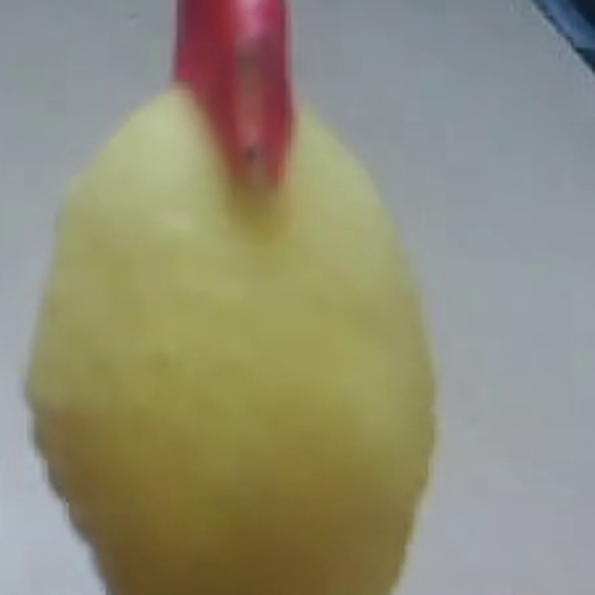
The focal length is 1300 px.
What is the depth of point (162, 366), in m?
0.096
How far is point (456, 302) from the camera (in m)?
0.604
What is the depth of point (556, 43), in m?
0.766
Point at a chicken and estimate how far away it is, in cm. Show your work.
Location: (231, 371)
Edges: (75, 527), (411, 527)
Size in the image = 411 - 75 = 336 px
Actual size ≈ 2.6 cm
Depth = focal length * actual size / size in the image = 1300 * 2.6 / 336 = 10.1 cm
